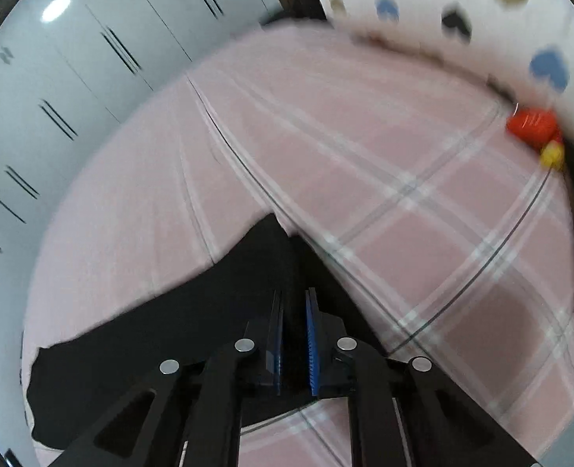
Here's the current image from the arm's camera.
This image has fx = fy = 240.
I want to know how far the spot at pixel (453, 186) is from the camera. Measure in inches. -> 6.7
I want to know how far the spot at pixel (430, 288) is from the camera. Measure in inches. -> 5.6
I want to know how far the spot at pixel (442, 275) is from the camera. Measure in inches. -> 5.6
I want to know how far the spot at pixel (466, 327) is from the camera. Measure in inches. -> 4.6
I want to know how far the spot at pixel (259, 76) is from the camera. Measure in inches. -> 18.6
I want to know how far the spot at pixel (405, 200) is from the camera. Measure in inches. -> 7.2
